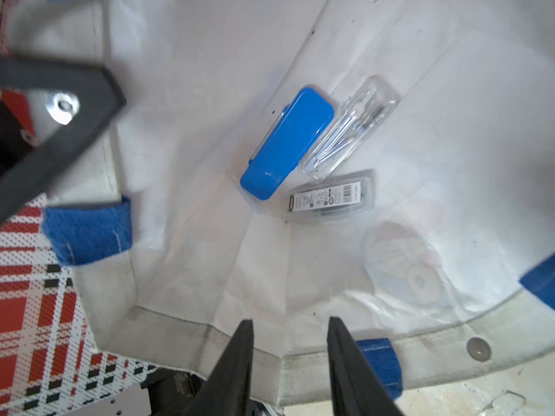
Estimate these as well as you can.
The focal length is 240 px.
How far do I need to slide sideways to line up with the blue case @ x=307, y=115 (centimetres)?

My estimate is 2.6 centimetres to the right.

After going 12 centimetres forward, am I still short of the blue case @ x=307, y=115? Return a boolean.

True

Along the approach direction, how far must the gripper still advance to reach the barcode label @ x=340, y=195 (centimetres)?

About 19.5 centimetres along the axis.

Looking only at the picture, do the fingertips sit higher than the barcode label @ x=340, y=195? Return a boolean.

False.

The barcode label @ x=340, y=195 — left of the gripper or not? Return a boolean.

False

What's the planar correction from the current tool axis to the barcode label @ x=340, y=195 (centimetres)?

Move the gripper 6.7 centimetres to the right and 3.1 centimetres down.

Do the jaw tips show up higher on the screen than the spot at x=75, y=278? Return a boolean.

False.

